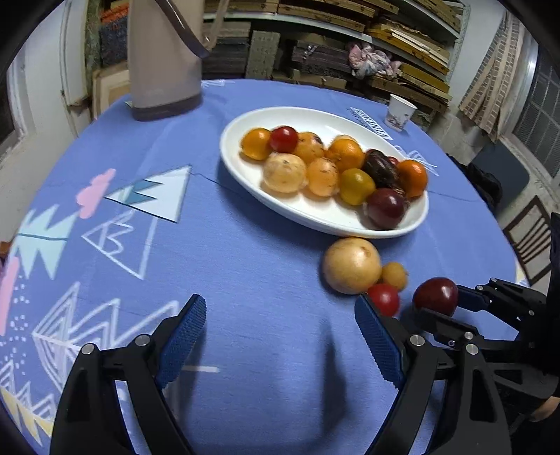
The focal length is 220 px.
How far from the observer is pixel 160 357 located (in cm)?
6.3

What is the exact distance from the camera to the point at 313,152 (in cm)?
21.2

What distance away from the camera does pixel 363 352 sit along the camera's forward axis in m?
0.137

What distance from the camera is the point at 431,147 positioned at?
43.3 centimetres

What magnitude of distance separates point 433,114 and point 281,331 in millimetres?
1951

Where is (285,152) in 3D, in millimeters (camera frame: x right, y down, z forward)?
(5, -88, 207)

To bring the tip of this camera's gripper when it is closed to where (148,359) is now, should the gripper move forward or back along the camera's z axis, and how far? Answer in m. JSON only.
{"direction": "back", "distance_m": 0.069}

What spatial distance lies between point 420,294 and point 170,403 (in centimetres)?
19.5

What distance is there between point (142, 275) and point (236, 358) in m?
0.098

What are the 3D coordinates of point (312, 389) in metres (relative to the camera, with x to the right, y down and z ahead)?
(0.021, 0.101, 0.118)

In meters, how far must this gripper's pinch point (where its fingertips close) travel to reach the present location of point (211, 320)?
0.054

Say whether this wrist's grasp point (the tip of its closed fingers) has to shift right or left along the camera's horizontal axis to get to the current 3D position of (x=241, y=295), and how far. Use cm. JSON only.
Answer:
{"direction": "left", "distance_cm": 2.8}

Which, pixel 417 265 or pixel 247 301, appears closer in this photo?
pixel 247 301

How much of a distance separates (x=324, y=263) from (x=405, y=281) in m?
0.075

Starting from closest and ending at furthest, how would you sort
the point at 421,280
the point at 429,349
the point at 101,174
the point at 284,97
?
the point at 429,349 < the point at 421,280 < the point at 101,174 < the point at 284,97

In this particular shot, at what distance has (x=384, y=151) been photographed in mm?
288

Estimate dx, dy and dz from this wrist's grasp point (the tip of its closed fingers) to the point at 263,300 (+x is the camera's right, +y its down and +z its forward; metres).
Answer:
(-0.013, 0.010, 0.023)

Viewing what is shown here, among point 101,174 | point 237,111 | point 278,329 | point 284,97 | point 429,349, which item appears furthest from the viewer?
point 284,97

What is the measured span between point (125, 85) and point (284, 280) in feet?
4.643

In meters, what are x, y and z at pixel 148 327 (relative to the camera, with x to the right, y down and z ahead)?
(-0.095, 0.064, 0.125)

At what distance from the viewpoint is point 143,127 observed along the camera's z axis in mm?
289

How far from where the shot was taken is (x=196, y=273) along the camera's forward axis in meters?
0.157

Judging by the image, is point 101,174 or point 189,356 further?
point 101,174

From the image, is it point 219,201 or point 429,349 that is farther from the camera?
point 219,201

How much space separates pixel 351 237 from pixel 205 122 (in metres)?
0.304

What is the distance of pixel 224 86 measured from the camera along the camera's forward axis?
1.401 feet

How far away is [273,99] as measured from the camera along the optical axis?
0.410 m
